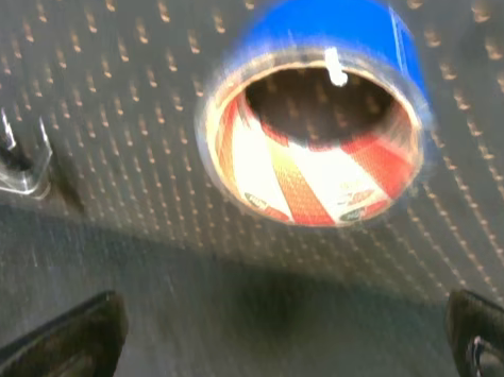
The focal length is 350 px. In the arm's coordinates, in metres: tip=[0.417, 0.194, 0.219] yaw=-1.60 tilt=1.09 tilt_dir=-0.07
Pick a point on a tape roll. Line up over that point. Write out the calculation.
Tape roll: pixel (314, 112)
Going straight down, the gripper lands at: (268, 376)
Gap right in the image ≈ 0.012 m
Gap up in the image ≈ 0.094 m
Image right, in the arm's axes = (cos(yaw), sin(yaw)) = (cos(-1.60), sin(-1.60)) = (-0.029, -1.000)
Image up, in the arm's axes = (-sin(yaw), cos(yaw)) = (1.000, -0.029)
Move = gap right × image right + gap up × image up = 0.012 × (-0.029, -1.000) + 0.094 × (1.000, -0.029) = (0.094, -0.015) m
Goal = tip + move = (0.417, 0.194) + (0.094, -0.015) = (0.511, 0.179) m
Distance to move = √(0.094² + (-0.015)²) = 0.095 m
Lined up to begin with (within 0.02 m)? 0.095 ≥ 0.02, so no
